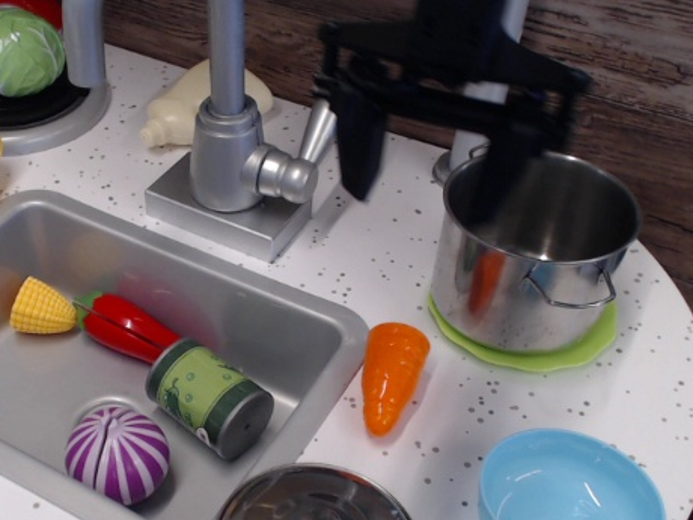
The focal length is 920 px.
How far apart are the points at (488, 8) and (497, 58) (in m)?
0.029
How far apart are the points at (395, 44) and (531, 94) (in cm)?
5.4
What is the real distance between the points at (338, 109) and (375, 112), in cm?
1.5
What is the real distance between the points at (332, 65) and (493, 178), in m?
0.077
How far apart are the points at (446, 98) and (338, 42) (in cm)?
4.7
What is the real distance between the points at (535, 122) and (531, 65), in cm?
2.1
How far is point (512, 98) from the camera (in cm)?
35.6
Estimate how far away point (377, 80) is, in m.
0.365
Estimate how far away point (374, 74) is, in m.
0.366
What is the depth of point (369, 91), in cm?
35.9
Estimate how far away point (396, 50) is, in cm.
34.5
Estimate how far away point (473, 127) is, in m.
0.355
